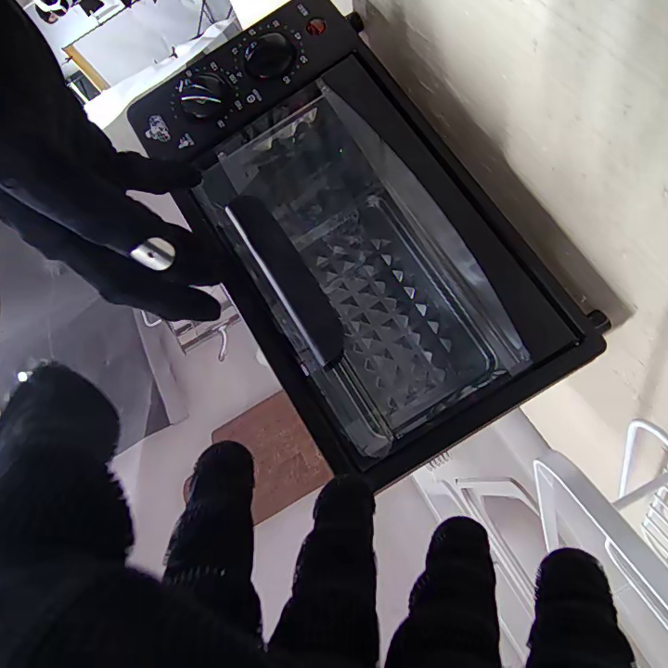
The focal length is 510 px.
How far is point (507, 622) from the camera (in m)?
0.589
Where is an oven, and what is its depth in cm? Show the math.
Position in the image: (413, 318)
Edge pixels: (237, 307), (462, 168)
Size in pixels = √((462 - 237)² + (307 - 168)²) = 264 px
Actual size ≈ 17.4 cm
Distance from the camera = focal length · actual size / size in pixels = 510 · 17.4 / 264 = 33.6 cm
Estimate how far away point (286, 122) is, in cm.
36.4
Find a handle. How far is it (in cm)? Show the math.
Position in the image: (285, 270)
Edge pixels: (240, 196), (339, 358)
Size in pixels = √((339 - 240)² + (358 - 196)²) = 190 px
Actual size ≈ 12.4 cm
Distance from the camera = focal length · actual size / size in pixels = 510 · 12.4 / 190 = 33.3 cm
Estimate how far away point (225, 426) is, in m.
0.705
